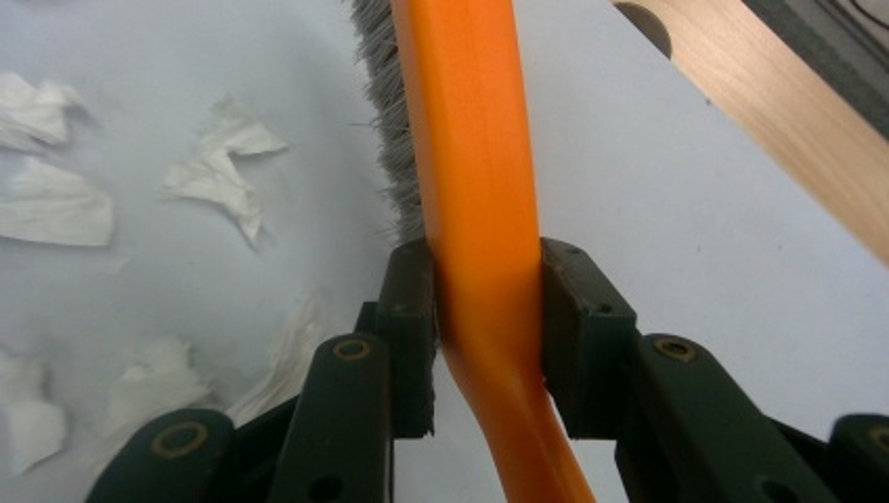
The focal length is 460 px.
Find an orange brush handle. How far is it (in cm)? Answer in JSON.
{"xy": [458, 47], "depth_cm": 8.5}
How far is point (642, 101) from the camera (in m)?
0.231
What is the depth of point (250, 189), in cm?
18.2
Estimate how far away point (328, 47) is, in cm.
20.1
